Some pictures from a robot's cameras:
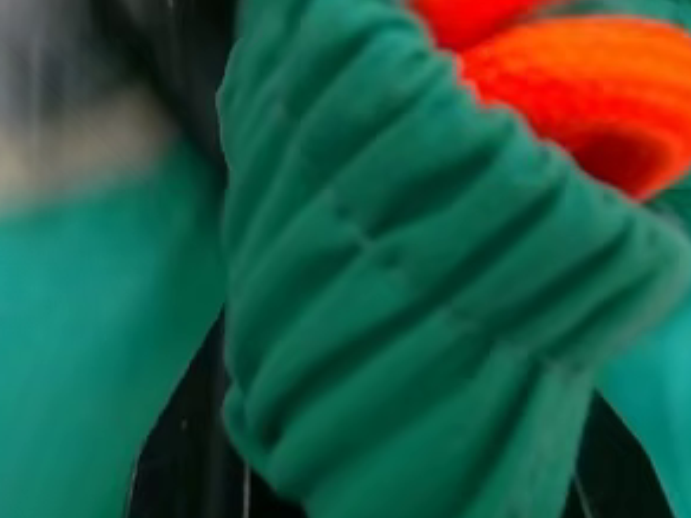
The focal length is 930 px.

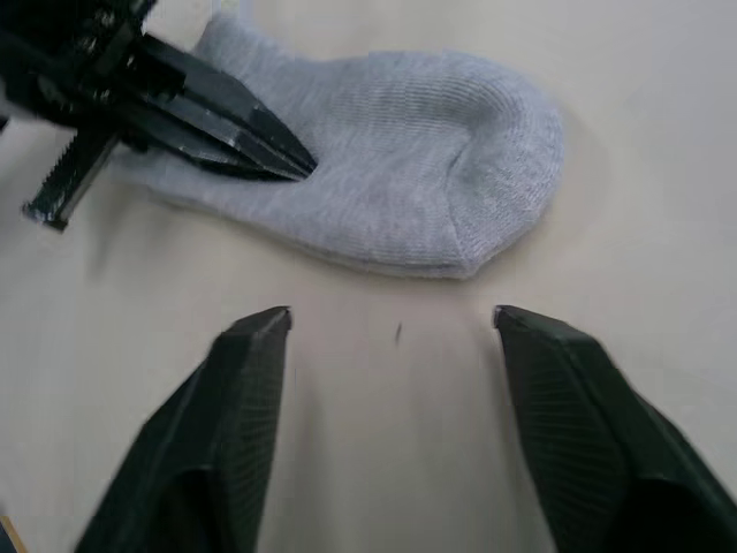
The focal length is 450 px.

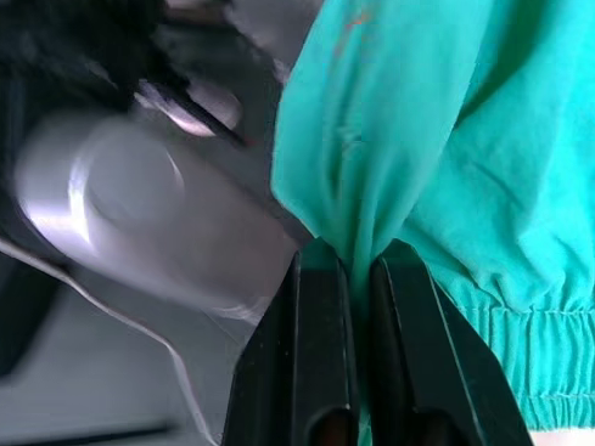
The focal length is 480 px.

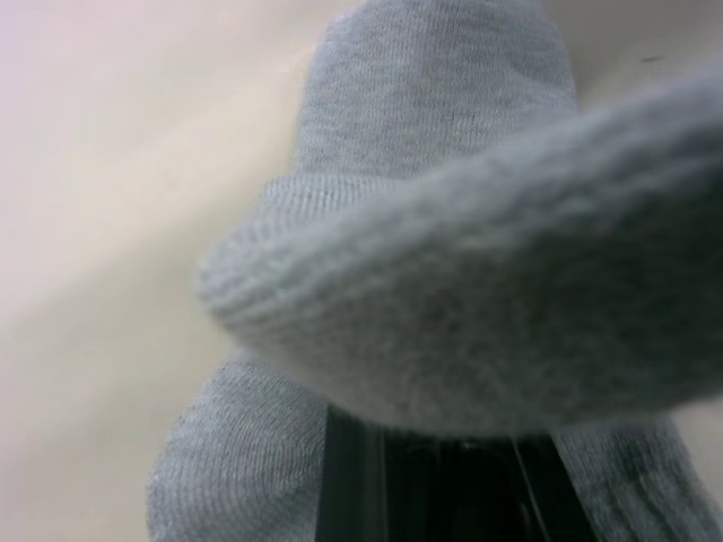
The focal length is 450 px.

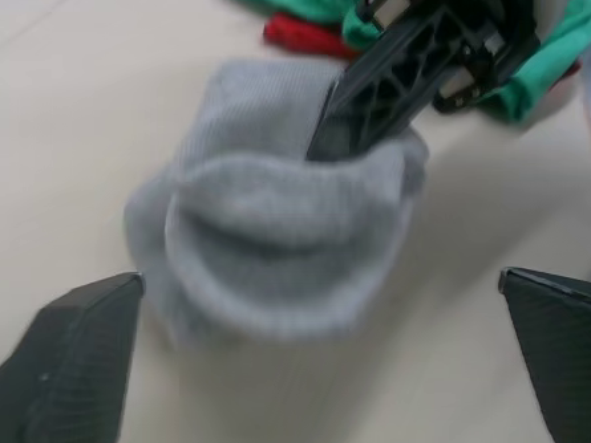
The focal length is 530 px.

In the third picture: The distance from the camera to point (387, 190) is 0.08 m.
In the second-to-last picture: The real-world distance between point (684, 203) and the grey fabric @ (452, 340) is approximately 0.04 m.
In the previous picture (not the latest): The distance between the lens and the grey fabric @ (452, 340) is 0.07 m.
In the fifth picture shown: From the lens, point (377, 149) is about 0.16 m away.
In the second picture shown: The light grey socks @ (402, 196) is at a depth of 0.12 m.
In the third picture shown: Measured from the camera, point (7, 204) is 0.27 m away.
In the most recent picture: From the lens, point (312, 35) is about 0.35 m away.
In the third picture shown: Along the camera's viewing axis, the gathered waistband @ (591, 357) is 0.11 m out.
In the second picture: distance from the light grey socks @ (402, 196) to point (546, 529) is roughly 0.08 m
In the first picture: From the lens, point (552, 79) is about 0.06 m away.
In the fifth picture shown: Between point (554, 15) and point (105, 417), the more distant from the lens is point (554, 15).
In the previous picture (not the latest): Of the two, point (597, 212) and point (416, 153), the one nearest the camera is point (597, 212).
